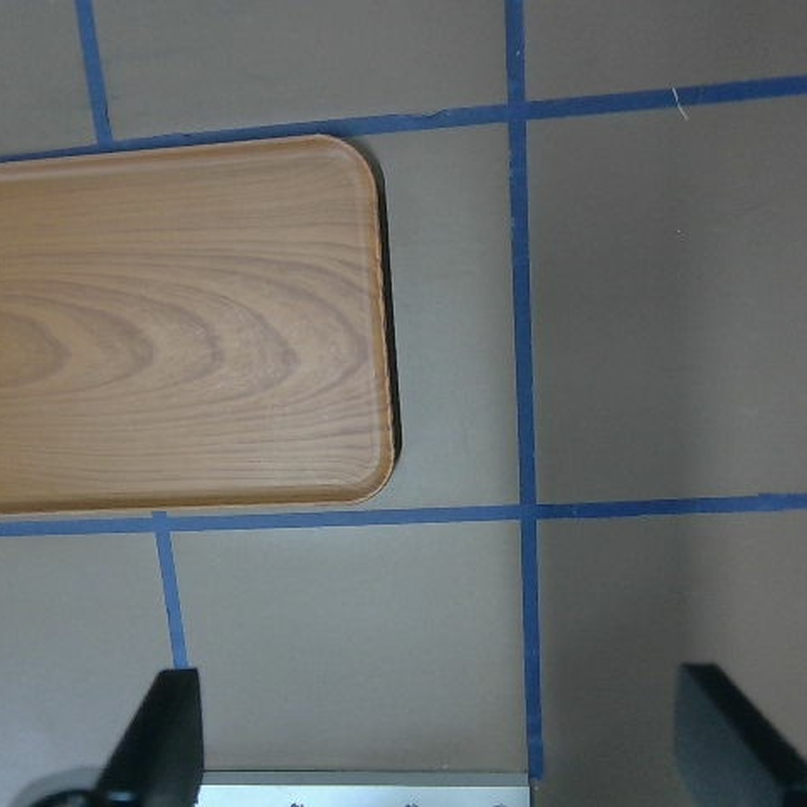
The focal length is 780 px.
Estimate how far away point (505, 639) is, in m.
0.51
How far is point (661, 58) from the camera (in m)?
0.42
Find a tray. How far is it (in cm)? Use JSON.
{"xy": [145, 328], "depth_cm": 48.3}
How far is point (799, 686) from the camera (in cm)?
50.0
